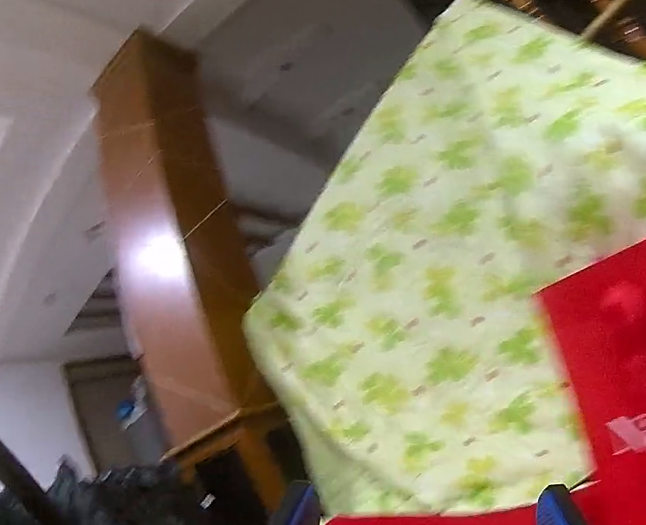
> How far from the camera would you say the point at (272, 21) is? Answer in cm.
243.3 centimetres.
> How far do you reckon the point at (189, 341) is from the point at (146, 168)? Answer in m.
0.699 metres.
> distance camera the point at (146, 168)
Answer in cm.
156.9 centimetres.
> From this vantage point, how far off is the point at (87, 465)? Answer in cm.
373.2 centimetres.
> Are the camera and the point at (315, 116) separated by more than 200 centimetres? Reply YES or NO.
YES.
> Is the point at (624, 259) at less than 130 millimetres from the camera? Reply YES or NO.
NO.
